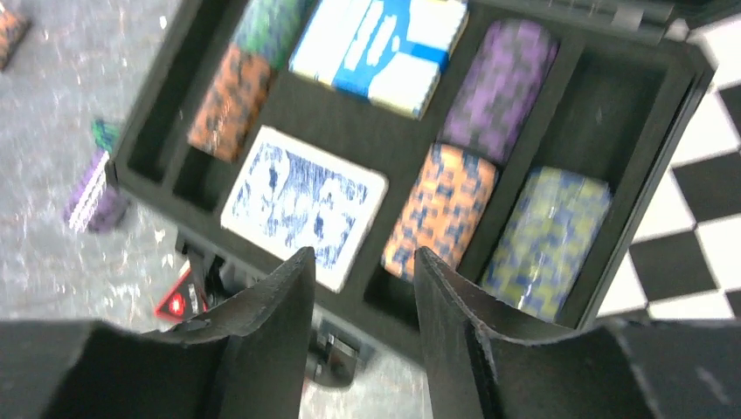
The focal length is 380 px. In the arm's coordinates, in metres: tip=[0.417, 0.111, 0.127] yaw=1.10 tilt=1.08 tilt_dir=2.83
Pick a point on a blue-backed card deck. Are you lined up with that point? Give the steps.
Blue-backed card deck: pixel (304, 200)
Spot straight below the gripper: (391, 258)
Error right in the image ≈ -0.053 m
Error up in the image ≈ 0.035 m
Image right, in the arm's axes = (cos(yaw), sin(yaw)) = (cos(1.10), sin(1.10)) = (0.454, 0.891)
Image up, in the arm's axes = (-sin(yaw), cos(yaw)) = (-0.891, 0.454)
Move = error right * image right + error up * image up = -0.053 * (0.454, 0.891) + 0.035 * (-0.891, 0.454) = (-0.055, -0.031) m
Goal = tip + move = (0.417, 0.111) + (-0.055, -0.031) = (0.362, 0.080) m
Length of the move = sqrt((-0.055)^2 + (-0.031)^2) = 0.063 m
Lined up (within 0.02 m)? 0.063 >= 0.02, so no
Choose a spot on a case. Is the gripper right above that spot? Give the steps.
Case: pixel (626, 83)
Spot straight below the gripper: (391, 258)
Error right in the image ≈ 0.125 m
Error up in the image ≈ 0.094 m
Image right, in the arm's axes = (cos(yaw), sin(yaw)) = (cos(1.10), sin(1.10)) = (0.454, 0.891)
Image up, in the arm's axes = (-sin(yaw), cos(yaw)) = (-0.891, 0.454)
Move = error right * image right + error up * image up = 0.125 * (0.454, 0.891) + 0.094 * (-0.891, 0.454) = (-0.027, 0.154) m
Goal = tip + move = (0.417, 0.111) + (-0.027, 0.154) = (0.390, 0.265) m
Length of the move = sqrt((-0.027)^2 + 0.154^2) = 0.156 m
Lined up (within 0.02 m)? 0.156 >= 0.02, so no
